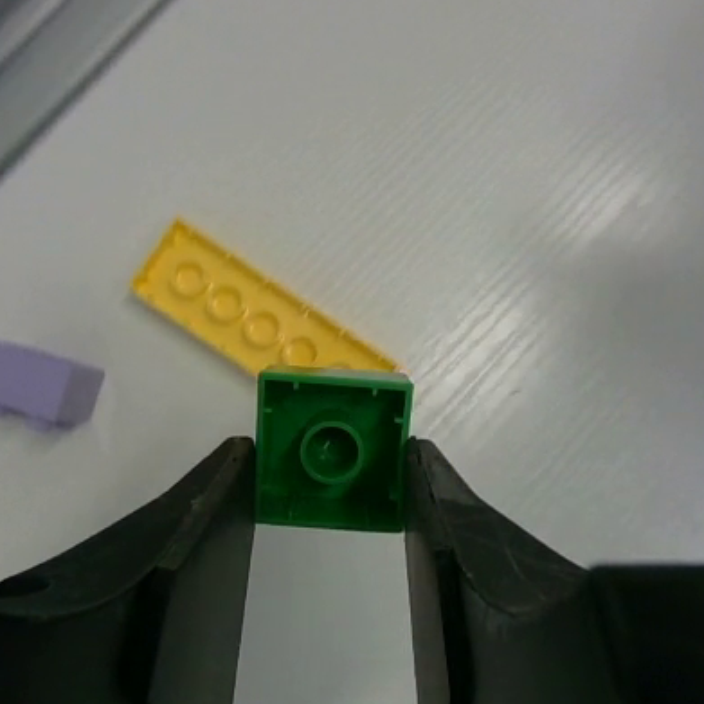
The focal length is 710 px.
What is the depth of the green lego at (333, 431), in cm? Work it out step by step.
True size: about 3.3 cm
Edge pixels: (330, 527), (335, 369)
Apparent size = sqrt((335 - 330)^2 + (527 - 369)^2) = 158 px
Distance from the camera = focal length * true size / apparent size = 710 * 3.3 / 158 = 14.8 cm
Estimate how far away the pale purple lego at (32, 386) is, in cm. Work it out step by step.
True size: about 2.2 cm
Edge pixels: (23, 417), (43, 351)
Apparent size = sqrt((43 - 23)^2 + (417 - 351)^2) = 69 px
Distance from the camera = focal length * true size / apparent size = 710 * 2.2 / 69 = 22.6 cm
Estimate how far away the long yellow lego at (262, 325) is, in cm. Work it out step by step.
True size: about 3.0 cm
Edge pixels: (238, 363), (286, 291)
Apparent size = sqrt((286 - 238)^2 + (363 - 291)^2) = 87 px
Distance from the camera = focal length * true size / apparent size = 710 * 3.0 / 87 = 24.5 cm
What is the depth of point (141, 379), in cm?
25.3
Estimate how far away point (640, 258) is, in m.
0.257
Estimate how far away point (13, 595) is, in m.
0.069
